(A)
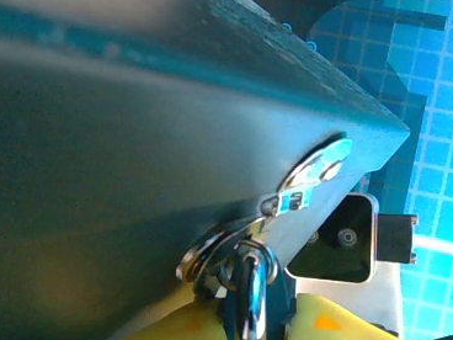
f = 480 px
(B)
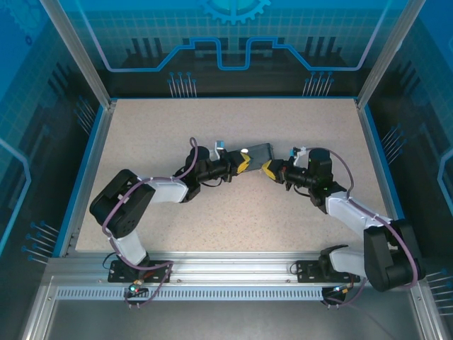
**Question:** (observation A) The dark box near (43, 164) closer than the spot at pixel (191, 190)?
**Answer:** yes

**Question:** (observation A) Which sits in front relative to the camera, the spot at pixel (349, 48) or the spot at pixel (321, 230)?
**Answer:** the spot at pixel (321, 230)

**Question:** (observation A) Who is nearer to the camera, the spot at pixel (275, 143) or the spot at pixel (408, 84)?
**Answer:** the spot at pixel (275, 143)

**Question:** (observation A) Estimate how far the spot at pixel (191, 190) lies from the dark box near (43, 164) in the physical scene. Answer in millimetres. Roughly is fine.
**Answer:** 26 mm

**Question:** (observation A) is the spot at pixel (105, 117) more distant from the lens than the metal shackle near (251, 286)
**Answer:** no

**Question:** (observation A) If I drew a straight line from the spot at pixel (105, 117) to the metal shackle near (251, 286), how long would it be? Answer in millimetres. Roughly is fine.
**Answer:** 40 mm

